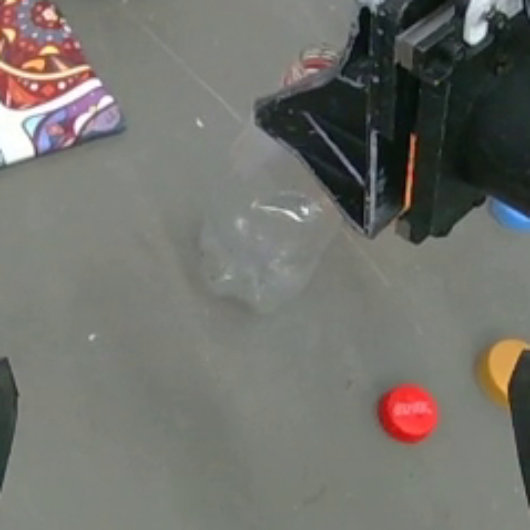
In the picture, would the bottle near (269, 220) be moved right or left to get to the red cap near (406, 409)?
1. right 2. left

1

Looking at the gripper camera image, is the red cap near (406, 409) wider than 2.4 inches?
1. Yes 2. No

2

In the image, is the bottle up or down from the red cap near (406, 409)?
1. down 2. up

2

